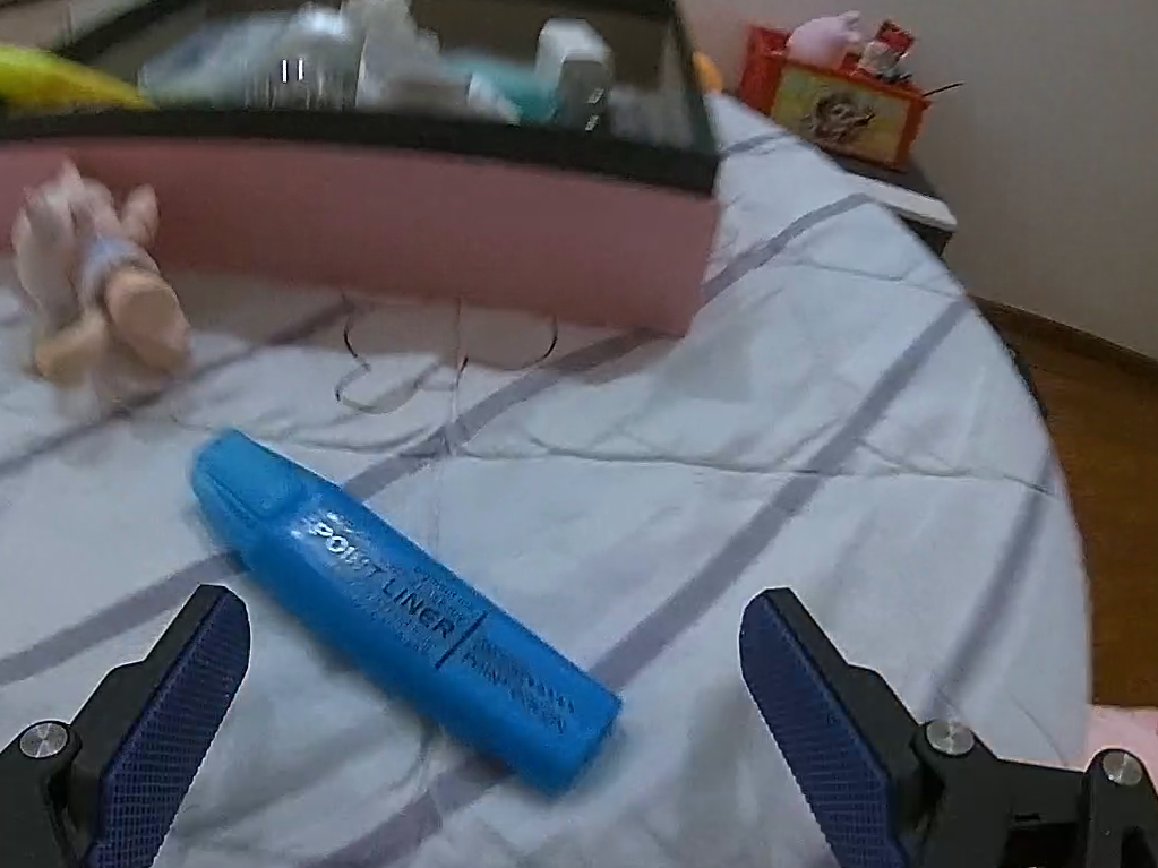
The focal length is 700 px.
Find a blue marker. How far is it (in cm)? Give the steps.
Location: (368, 593)
Endpoints: (352, 661), (431, 557)
Apparent size = √((431 − 352)² + (661 − 557)²) = 131 px
Actual size ≈ 2.4 cm
Distance = focal length × actual size ÷ apparent size = 700 × 2.4 ÷ 131 = 12.8 cm
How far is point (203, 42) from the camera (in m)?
0.289
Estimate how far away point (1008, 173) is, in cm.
120.4
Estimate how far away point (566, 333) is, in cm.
19.6
